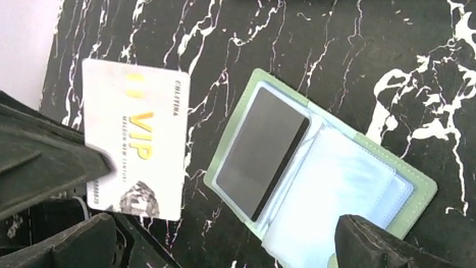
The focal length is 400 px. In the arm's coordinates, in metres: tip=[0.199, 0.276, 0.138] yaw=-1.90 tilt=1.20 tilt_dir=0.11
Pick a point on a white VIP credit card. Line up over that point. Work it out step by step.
White VIP credit card: at (136, 106)
Spot straight below the gripper: (381, 222)
Gap right in the picture ~ -0.067 m
Gap up in the picture ~ 0.059 m
Picture right, in the arm's axes = (cos(yaw), sin(yaw)) = (cos(-1.90), sin(-1.90)) = (-0.323, -0.946)
Picture up, in the arm's axes = (-sin(yaw), cos(yaw)) = (0.946, -0.323)
Move = gap right * picture right + gap up * picture up = -0.067 * (-0.323, -0.946) + 0.059 * (0.946, -0.323) = (0.077, 0.044) m
Goal = tip + move = (0.199, 0.276) + (0.077, 0.044) = (0.276, 0.320) m
Distance to move = sqrt(0.077**2 + 0.044**2) = 0.089 m
Already lined up (within 0.02 m)? 0.089 >= 0.02, so no
